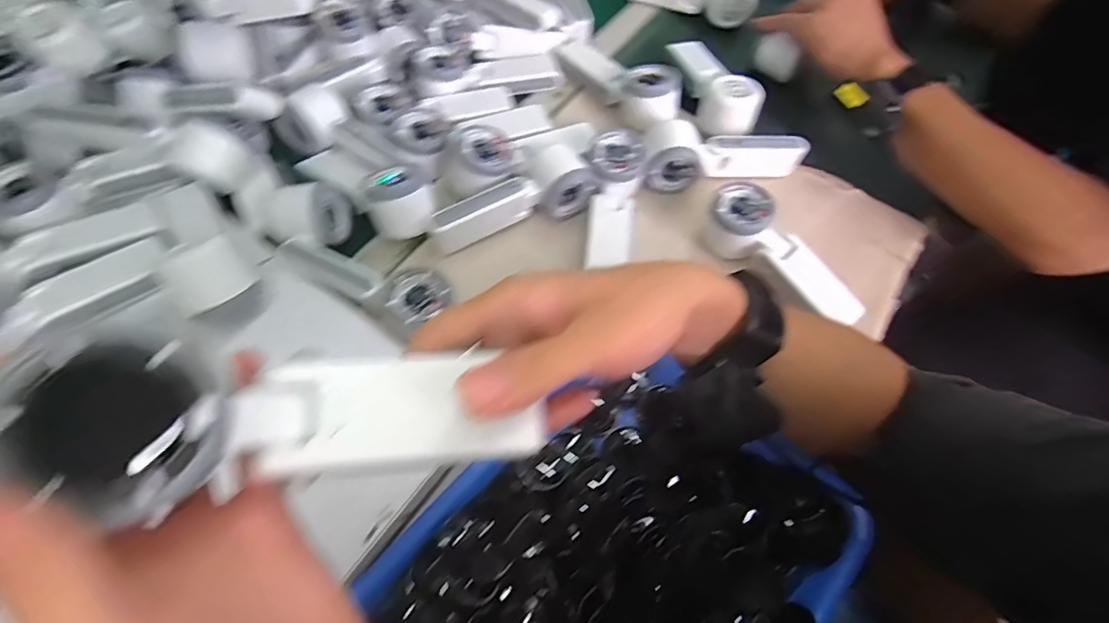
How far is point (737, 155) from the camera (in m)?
0.513
